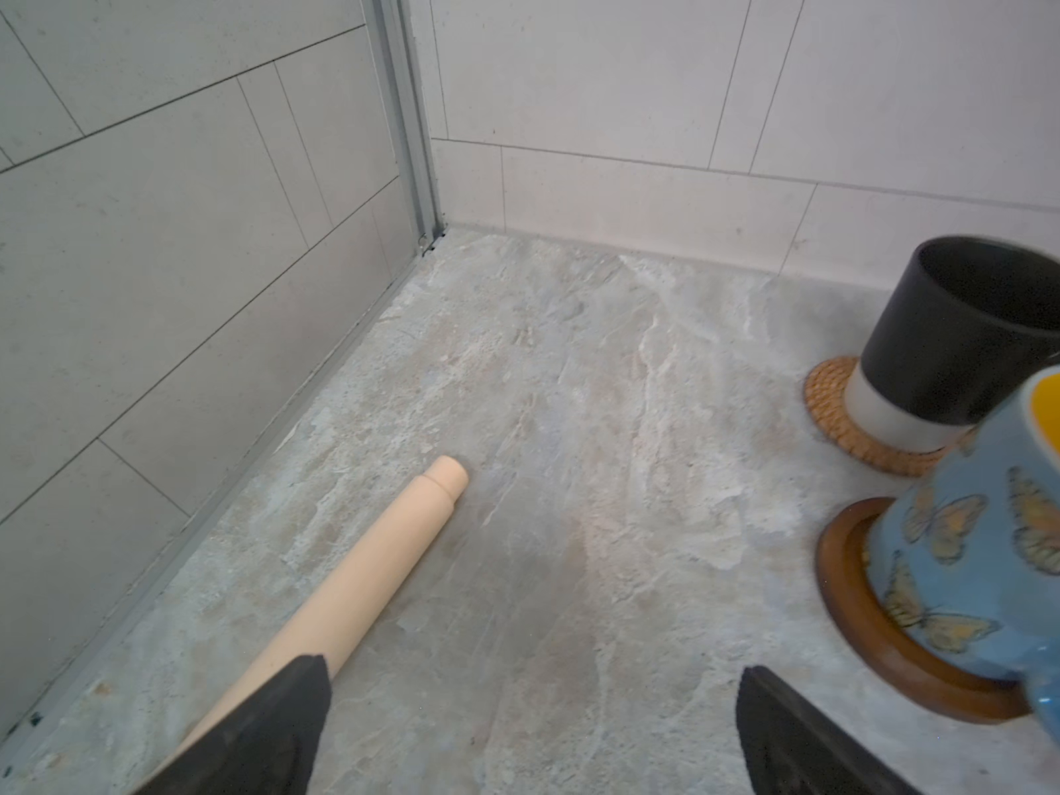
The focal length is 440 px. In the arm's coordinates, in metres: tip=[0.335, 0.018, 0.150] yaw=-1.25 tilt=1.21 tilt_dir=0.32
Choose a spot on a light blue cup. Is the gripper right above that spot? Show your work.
Light blue cup: pixel (1031, 567)
Spot straight below the gripper: (537, 776)
Gap right in the picture ~ 0.189 m
Gap up in the picture ~ 0.048 m
Picture right, in the arm's axes = (cos(yaw), sin(yaw)) = (cos(-1.25), sin(-1.25)) = (0.315, -0.949)
Picture up, in the arm's axes = (-sin(yaw), cos(yaw)) = (0.949, 0.315)
Move = gap right * picture right + gap up * picture up = 0.189 * (0.315, -0.949) + 0.048 * (0.949, 0.315) = (0.105, -0.164) m
New position = tip + move = (0.335, 0.018) + (0.105, -0.164) = (0.440, -0.146) m
Distance to move = sqrt(0.105**2 + (-0.164)**2) = 0.195 m
Lined up (within 0.02 m)? 0.195 >= 0.02, so no
